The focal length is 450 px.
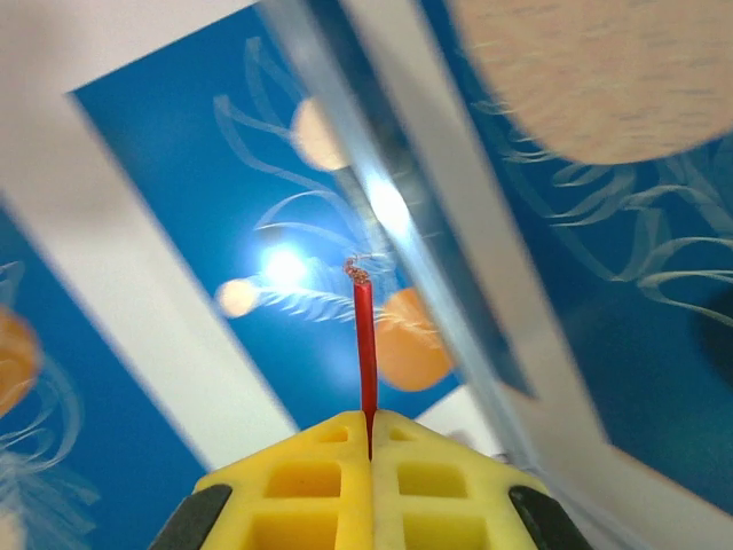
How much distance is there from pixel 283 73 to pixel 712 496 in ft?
2.08

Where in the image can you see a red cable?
(364, 344)

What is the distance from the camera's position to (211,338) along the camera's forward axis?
596mm

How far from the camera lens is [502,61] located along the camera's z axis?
0.32 meters

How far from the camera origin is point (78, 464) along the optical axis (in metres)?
0.57

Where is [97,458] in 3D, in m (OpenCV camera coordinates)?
(-0.342, 0.236, 0.573)

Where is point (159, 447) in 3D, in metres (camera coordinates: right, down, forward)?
(-0.271, 0.229, 0.593)

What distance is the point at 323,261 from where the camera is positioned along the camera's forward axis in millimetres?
627

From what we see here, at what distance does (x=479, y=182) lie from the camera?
429 millimetres

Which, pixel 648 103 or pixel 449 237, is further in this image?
pixel 449 237

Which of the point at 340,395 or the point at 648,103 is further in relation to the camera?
the point at 340,395

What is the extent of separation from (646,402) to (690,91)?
274 mm

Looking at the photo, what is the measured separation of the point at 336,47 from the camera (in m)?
0.54

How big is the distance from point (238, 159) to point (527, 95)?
0.38m

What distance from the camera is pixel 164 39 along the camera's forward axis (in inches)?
21.21

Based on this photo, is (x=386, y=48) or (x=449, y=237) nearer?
(x=386, y=48)

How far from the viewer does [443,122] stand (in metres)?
0.42

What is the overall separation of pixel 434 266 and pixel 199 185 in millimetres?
333
